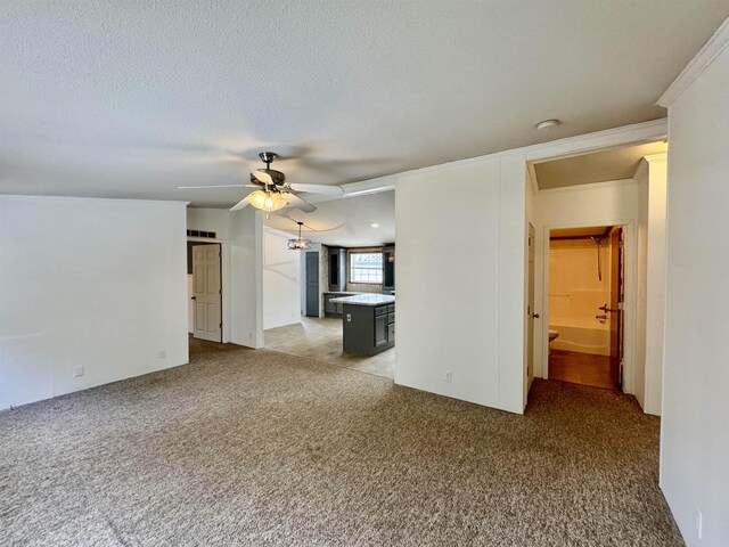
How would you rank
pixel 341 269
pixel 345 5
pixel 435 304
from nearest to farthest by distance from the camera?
pixel 345 5, pixel 435 304, pixel 341 269

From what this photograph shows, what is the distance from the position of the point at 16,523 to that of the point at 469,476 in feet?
9.02

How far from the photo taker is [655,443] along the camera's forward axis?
256cm

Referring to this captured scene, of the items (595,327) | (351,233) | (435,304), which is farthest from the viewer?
(351,233)

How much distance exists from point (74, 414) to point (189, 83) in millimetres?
3518

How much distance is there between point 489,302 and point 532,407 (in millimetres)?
1146

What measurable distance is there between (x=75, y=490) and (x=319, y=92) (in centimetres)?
299

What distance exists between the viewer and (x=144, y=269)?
4488 millimetres

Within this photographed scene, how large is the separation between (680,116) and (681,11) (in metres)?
0.78

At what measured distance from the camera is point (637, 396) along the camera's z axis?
3404 mm

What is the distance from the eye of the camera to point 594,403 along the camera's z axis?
10.9 feet

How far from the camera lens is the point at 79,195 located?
390 centimetres

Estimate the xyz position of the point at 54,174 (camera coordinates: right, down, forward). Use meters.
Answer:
(-2.99, -0.95, 3.07)

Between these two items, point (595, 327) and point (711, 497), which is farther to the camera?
point (595, 327)

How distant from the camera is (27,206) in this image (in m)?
3.65

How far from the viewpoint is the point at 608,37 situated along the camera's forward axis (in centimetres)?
140

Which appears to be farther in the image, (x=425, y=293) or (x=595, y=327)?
(x=595, y=327)

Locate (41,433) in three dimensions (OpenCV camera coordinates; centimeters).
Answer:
(-289, 143, 286)

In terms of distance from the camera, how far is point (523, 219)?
300cm

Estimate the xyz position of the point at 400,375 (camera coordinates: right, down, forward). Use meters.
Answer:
(0.43, 1.23, 3.85)

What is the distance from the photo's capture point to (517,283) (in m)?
3.03

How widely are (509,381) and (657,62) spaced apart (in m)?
2.58

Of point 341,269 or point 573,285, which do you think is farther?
point 341,269
